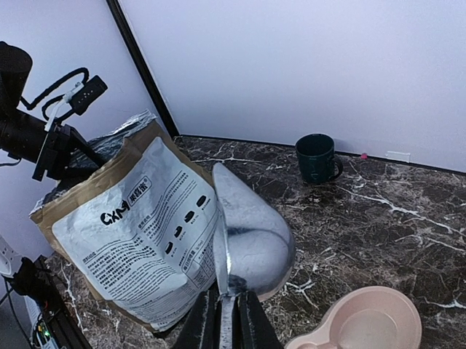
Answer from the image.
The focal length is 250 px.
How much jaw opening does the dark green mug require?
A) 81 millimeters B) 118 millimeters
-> A
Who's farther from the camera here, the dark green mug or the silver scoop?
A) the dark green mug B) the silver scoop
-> A
